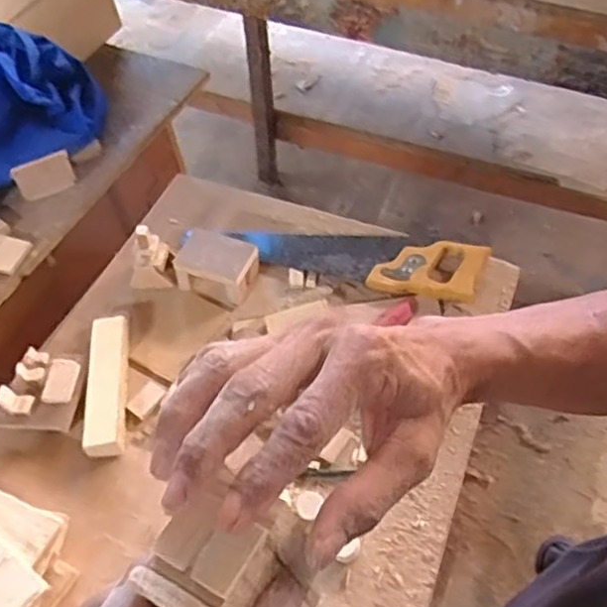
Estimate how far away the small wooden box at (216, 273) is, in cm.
89.5
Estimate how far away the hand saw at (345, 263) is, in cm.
92.9
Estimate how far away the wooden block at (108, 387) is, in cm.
79.4
